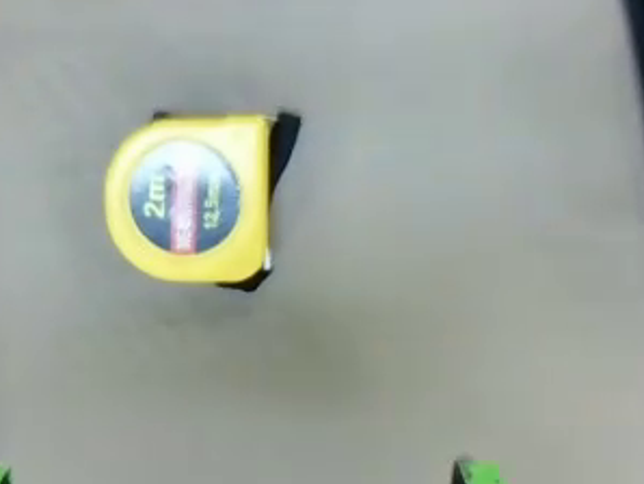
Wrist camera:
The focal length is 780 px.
<question>Depth ordering question: point (x=513, y=426) in front of the tape measure at (x=191, y=204) relative to the camera?</question>
<answer>no</answer>
<question>Of point (x=634, y=377) and point (x=234, y=152), which sits deeper in the scene?</question>
<answer>Comparing point (x=234, y=152) and point (x=634, y=377), the more distant object is point (x=634, y=377).</answer>
<question>is point (x=513, y=46) further away than 100 millimetres from cam</question>
<answer>yes</answer>
<question>What's the distance to point (x=117, y=264) from the camera position?</question>
<answer>Seen from the camera, point (x=117, y=264) lies at a depth of 293 millimetres.</answer>
<question>Camera distance of point (x=390, y=400)?</question>
<answer>The z-distance from the camera to point (x=390, y=400) is 307 millimetres.</answer>
